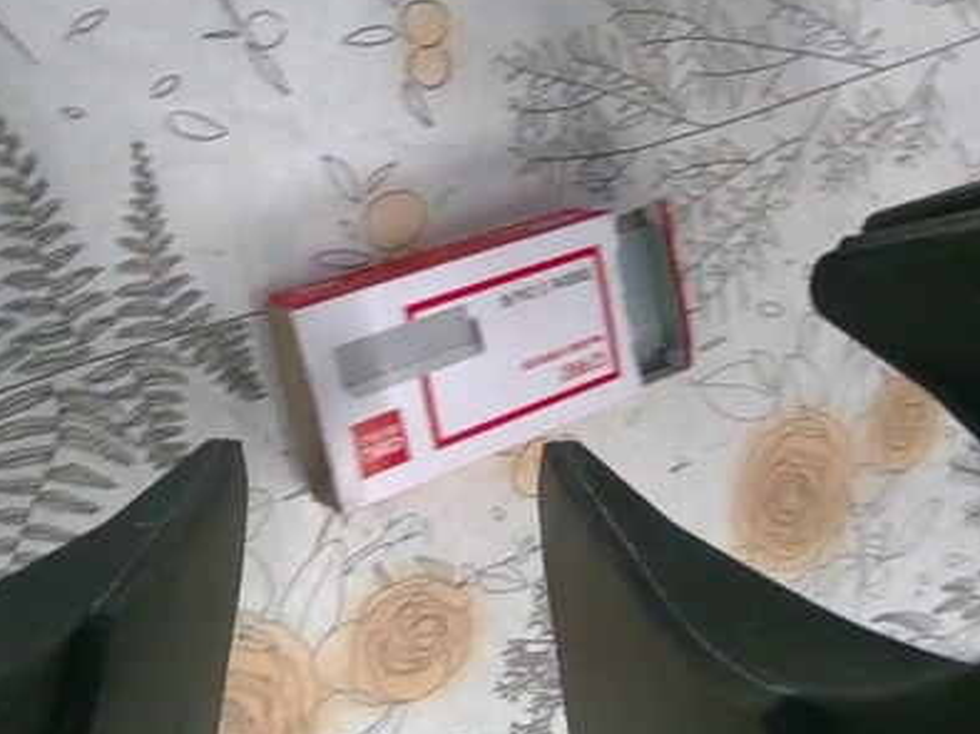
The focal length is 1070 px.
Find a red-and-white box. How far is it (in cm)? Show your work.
Position in the image: (448, 352)
Edge pixels: (459, 243), (515, 442)
Size in pixels = √((515 - 459)² + (442 - 243)²) = 207 px
True size ≈ 3.8 cm
Depth = focal length × true size / size in pixels = 1070 × 3.8 / 207 = 19.6 cm
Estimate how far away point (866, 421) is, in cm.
26.9
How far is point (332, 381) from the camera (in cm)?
18.0
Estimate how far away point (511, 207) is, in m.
0.21
